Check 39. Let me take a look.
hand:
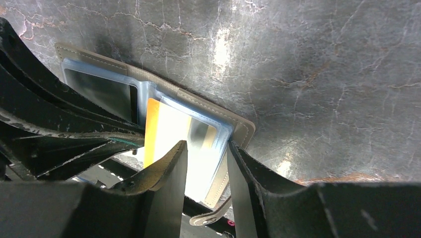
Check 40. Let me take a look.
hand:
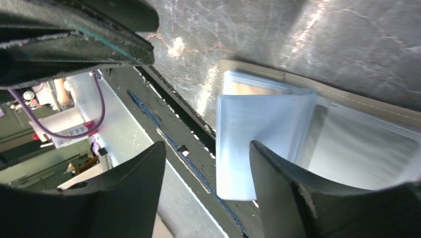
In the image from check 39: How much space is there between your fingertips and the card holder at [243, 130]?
The gap between the jaw tips and the card holder at [243, 130] is about 2.6 cm.
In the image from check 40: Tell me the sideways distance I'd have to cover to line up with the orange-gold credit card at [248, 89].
The left/right displacement of the orange-gold credit card at [248, 89] relative to the tool tip is 3.2 cm right.
